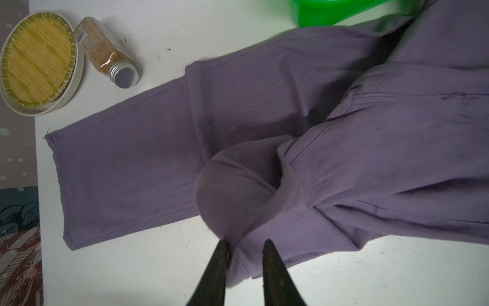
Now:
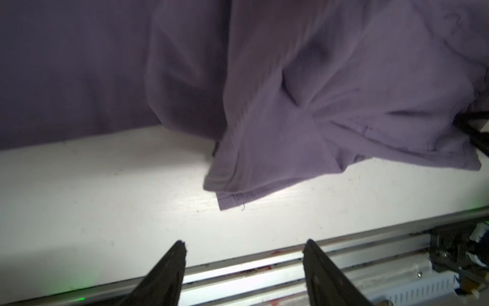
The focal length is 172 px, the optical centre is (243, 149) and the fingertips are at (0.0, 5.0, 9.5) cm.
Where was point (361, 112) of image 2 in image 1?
[363, 196]
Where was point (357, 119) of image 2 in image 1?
[365, 200]
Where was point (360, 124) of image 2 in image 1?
[369, 203]
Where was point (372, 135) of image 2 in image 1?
[387, 214]
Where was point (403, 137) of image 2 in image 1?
[430, 213]
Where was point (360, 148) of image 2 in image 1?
[375, 228]
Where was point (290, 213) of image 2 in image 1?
[319, 284]
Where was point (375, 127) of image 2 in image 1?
[385, 207]
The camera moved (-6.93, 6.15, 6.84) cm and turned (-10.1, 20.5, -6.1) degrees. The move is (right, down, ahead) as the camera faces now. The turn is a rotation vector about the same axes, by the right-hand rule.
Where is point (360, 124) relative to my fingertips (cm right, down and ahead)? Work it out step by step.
Same point in image 1: (369, 203)
Lens distortion: small
Without the rotation = (369, 203) rotated by (10.1, -20.5, 6.1) degrees = (285, 173)
Disparity in x = 285 - 360 = -75 px
Pixels from centre = 285 - 243 = 42 px
Depth = (focal length * move right - pixels from centre * move ahead) / disparity = (172 * (-6.93) - 42 * 6.84) / (-75) = (-1191.96 - 287.28) / (-75) = -1479.24 / (-75) = 19.7 cm
Right of the camera = (x - centre x) * depth / focal length = (360 - 243) * 19.7 / 172 = 13.4 cm
Down from the camera = (y - centre y) * depth / focal length = (124 - 149) * 19.7 / 172 = -2.9 cm
From the fingertips = (right, down, depth) - fingertips = (13.4, -2.9, 19.7) - (0.0, 5.0, 9.5) = (13.4, -7.9, 10.2) cm
Would the fingertips close on that exact spot? no
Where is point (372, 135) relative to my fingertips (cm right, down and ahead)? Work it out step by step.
Same point in image 1: (387, 214)
Lens distortion: small
Without the rotation = (387, 214) rotated by (10.1, -20.5, 6.1) degrees = (296, 181)
Disparity in x = 296 - 372 = -76 px
Pixels from centre = 296 - 243 = 53 px
Depth = (focal length * move right - pixels from centre * move ahead) / disparity = (172 * (-6.93) - 53 * 6.84) / (-76) = (-1191.96 - 362.52) / (-76) = -1554.48 / (-76) = 20.5 cm
Right of the camera ~ 15.5 cm
Down from the camera ~ -1.5 cm
From the fingertips = (right, down, depth) - fingertips = (15.5, -1.5, 20.5) - (0.0, 5.0, 9.5) = (15.5, -6.5, 11.0) cm
Would the fingertips close on that exact spot? no
